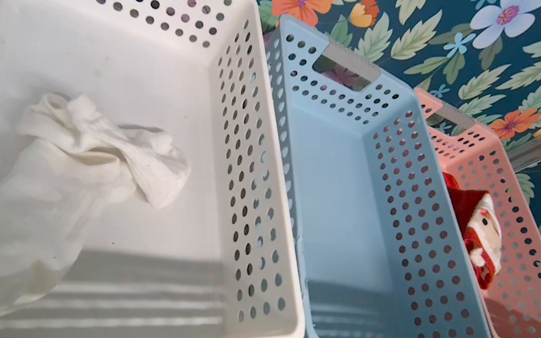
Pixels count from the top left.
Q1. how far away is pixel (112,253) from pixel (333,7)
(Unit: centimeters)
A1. Looks like 36.4 centimeters.

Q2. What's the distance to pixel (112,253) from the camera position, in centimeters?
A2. That's 23.2 centimeters.

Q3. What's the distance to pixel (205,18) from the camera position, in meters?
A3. It's roughly 0.338 meters from the lens.

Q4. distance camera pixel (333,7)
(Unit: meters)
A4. Around 0.440 meters.

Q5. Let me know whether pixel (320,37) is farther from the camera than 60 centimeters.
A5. no

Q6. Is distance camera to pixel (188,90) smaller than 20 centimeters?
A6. no

